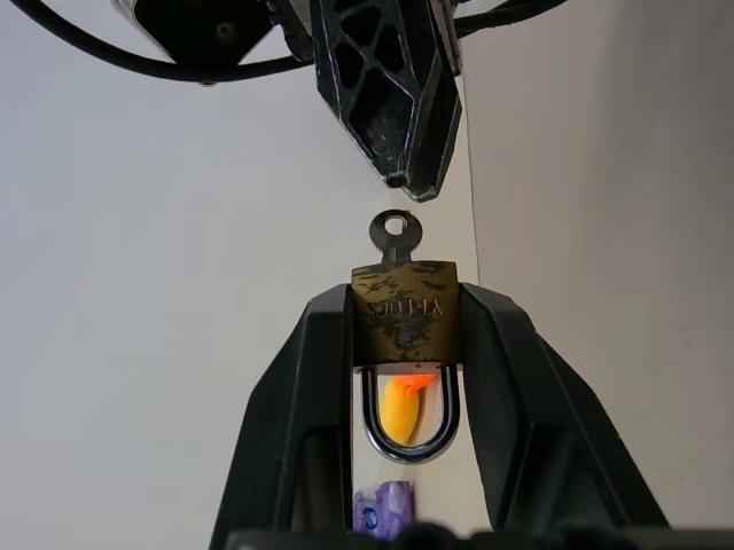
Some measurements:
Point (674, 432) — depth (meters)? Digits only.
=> 0.163
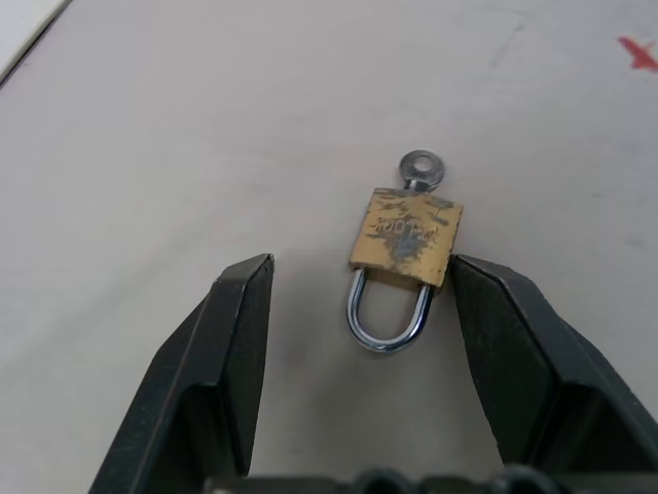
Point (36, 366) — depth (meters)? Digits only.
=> 0.115
